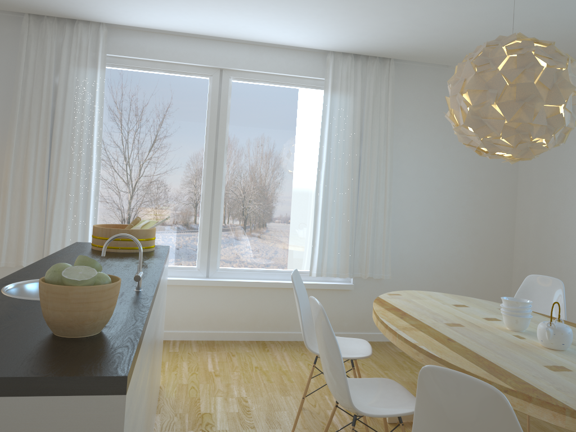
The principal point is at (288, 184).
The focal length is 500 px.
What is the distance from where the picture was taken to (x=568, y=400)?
1664mm

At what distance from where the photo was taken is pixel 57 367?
108cm

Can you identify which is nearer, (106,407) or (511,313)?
(106,407)

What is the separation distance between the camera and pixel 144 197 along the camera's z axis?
4459mm

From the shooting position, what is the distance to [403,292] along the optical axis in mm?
3437

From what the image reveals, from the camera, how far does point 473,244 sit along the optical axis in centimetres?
498

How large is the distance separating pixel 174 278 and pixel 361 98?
2372mm

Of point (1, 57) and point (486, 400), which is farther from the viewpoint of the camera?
point (1, 57)

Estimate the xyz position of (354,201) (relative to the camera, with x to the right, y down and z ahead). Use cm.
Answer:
(62, 15, 463)

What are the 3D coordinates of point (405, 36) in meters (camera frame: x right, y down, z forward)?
(0.96, -1.21, 4.06)

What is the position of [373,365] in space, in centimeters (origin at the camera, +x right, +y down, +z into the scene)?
(70, 148, 407)

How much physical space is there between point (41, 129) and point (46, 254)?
3.41ft

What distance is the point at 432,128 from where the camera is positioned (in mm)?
4908

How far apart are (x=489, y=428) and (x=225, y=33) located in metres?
3.72

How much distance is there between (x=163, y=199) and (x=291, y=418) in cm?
226

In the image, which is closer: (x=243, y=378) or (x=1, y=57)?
(x=243, y=378)

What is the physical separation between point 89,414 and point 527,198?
479cm

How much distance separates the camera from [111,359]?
3.75ft

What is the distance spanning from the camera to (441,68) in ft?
16.2

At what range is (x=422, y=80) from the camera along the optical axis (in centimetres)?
489

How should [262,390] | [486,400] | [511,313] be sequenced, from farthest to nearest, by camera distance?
[262,390]
[511,313]
[486,400]

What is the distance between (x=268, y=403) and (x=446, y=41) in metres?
3.11

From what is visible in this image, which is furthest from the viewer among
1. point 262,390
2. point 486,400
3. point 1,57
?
point 1,57
